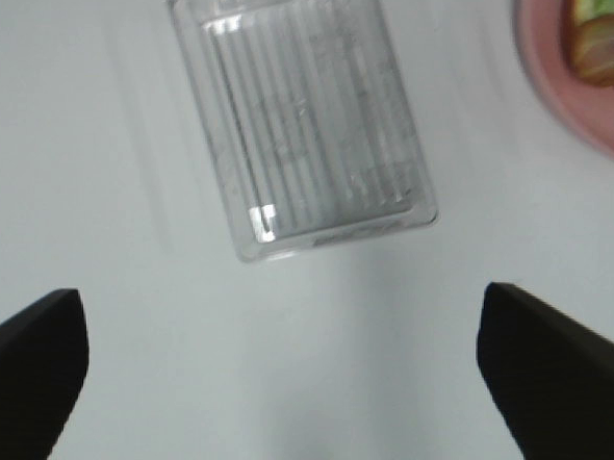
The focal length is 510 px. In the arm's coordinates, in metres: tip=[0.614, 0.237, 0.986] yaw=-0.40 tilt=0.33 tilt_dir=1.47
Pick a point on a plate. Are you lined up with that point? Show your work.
Plate: pixel (586, 106)
Spot straight below the gripper: (310, 215)
Error right in the image ≈ 0.183 m
Error up in the image ≈ 0.078 m
Image right, in the arm's axes = (cos(yaw), sin(yaw)) = (cos(-0.40), sin(-0.40)) = (0.921, -0.389)
Image up, in the arm's axes = (-sin(yaw), cos(yaw)) = (0.389, 0.921)
Move = error right × image right + error up × image up = 0.183 × (0.921, -0.389) + 0.078 × (0.389, 0.921) = (0.199, 0.001) m
Goal = tip + move = (0.614, 0.237) + (0.199, 0.001) = (0.813, 0.238) m
Length of the move = √(0.199² + 0.001²) = 0.199 m
Lined up (within 0.02 m)? 0.199 ≥ 0.02, so no
